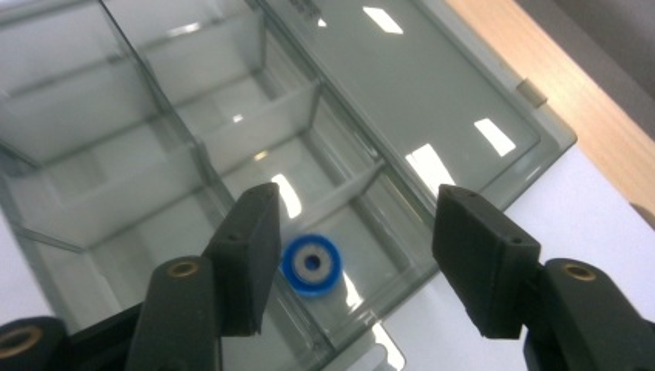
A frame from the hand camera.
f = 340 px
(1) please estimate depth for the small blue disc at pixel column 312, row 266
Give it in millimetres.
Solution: 158 mm
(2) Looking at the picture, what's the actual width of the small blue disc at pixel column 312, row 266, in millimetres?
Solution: 26 mm
